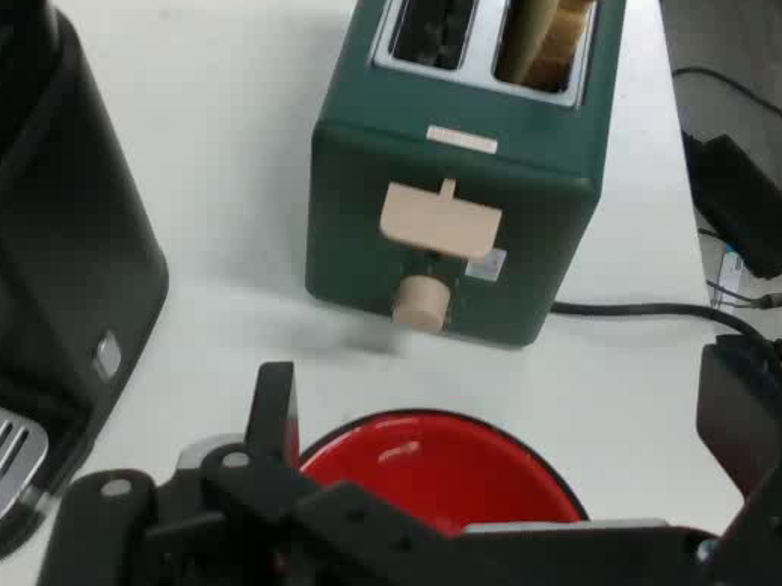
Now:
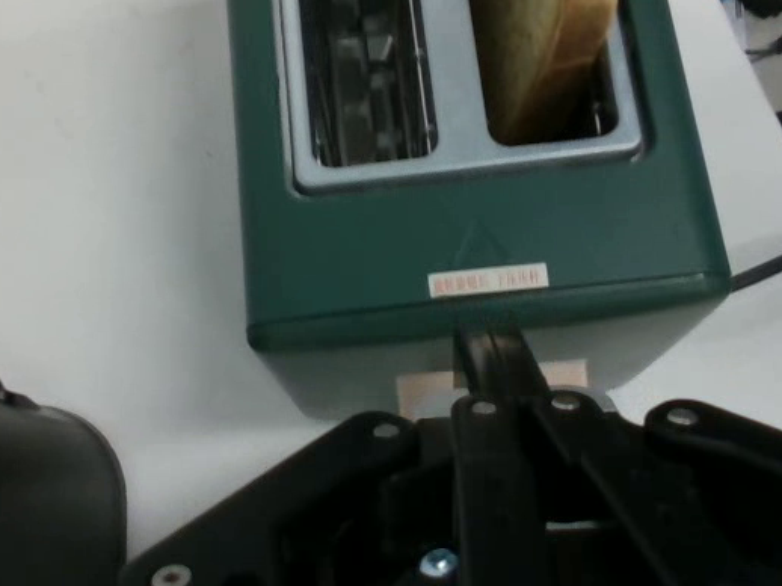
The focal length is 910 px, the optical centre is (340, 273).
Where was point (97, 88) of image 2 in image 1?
[242, 56]
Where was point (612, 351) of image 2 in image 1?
[523, 247]
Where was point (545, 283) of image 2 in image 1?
[493, 151]
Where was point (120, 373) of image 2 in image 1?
[187, 227]
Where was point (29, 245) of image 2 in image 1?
[158, 131]
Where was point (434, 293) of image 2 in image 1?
[428, 136]
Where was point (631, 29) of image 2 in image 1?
[593, 53]
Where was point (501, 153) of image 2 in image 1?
[495, 83]
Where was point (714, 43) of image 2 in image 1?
[670, 168]
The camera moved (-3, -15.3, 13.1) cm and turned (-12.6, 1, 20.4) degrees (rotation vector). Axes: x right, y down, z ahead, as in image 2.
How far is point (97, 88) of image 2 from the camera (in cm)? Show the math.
Same point in image 1: (242, 56)
Lens distortion: small
Without the rotation = (242, 56) rotated by (12.6, -1, -20.4) degrees = (106, -111)
Shift in y = -111 - 88 = -199 px
Pixels from centre = -111 - 273 = -384 px
Depth = (focal length · move down - pixels from centre · move ahead) / shift = (910 · (-15.3) - (-384) · 13.1) / (-199) = (-13923 - (-5030.4)) / (-199) = -8892.6 / (-199) = 44.7 cm
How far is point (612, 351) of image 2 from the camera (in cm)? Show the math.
Same point in image 1: (523, 247)
Lens distortion: small
Without the rotation = (523, 247) rotated by (12.6, -1, -20.4) degrees = (456, -16)
Shift in y = -16 - 351 = -367 px
Pixels from centre = -16 - 273 = -289 px
Depth = (focal length · move down - pixels from centre · move ahead) / shift = (910 · (-15.3) - (-289) · 13.1) / (-367) = (-13923 - (-3785.9)) / (-367) = -10137.1 / (-367) = 27.6 cm
